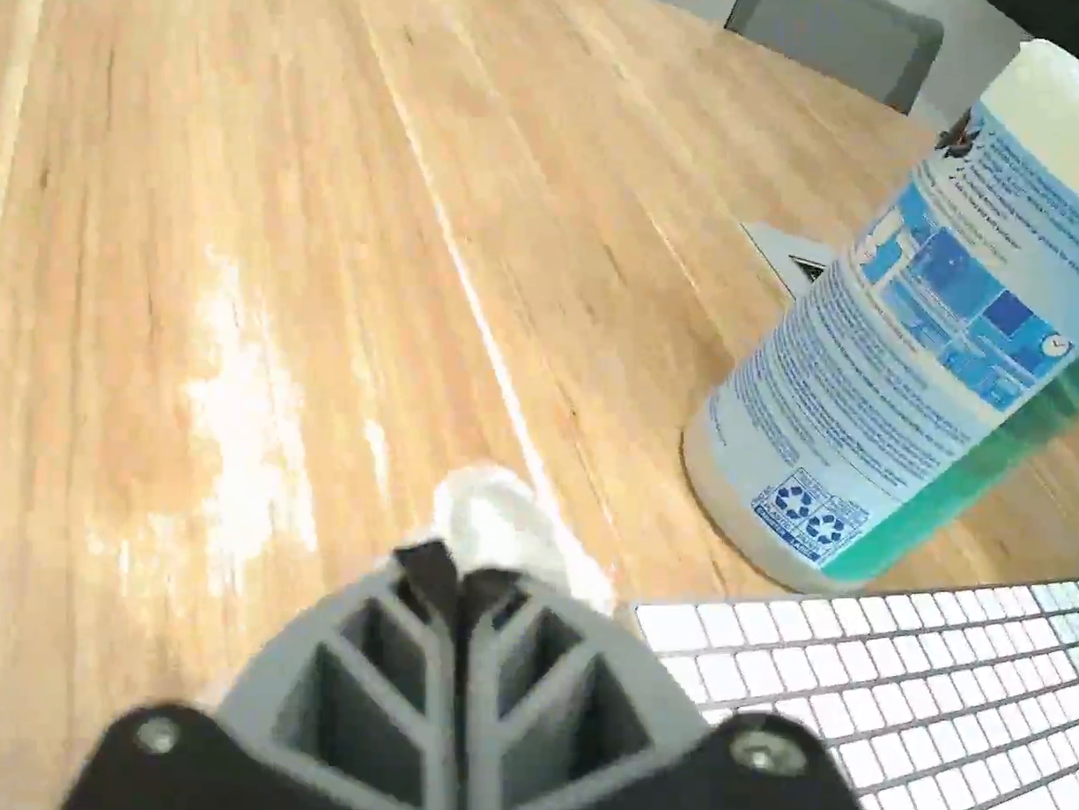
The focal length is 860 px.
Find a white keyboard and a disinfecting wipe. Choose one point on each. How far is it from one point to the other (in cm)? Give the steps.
White keyboard: at (982, 716), depth ≈ 33.3 cm
Disinfecting wipe: at (1060, 236), depth ≈ 24.5 cm
Difference across the image ≈ 19.3 cm
Depth difference = 33.3 − 24.5 = 8.8 cm
Distance = √(difference across the image² + depth difference²) = √(19.3² + 8.8²) = 21.2 cm
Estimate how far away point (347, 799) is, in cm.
7.0
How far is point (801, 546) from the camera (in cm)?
32.7
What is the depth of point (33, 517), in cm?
22.3
